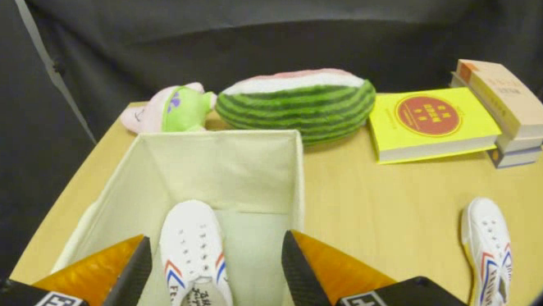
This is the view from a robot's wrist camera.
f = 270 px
**Question:** In this picture, how far from the camera is pixel (362,53) in centimeters?
**Answer:** About 62.6cm.

**Question:** Estimate the true distance between the cream fabric storage box seen at (258,163) and the watermelon-shaped plush seen at (295,105). (Unit: centimeters)
**Answer:** About 16.0cm.

**Question:** Length of the straight line joining pixel (436,180) and the yellow book seen at (431,122) in centimeters?
**Answer:** About 12.6cm.

**Question:** How much deeper does the watermelon-shaped plush seen at (295,105) sit in the image than the cream fabric storage box seen at (258,163) in centimeters?
**Answer:** About 11.4cm.

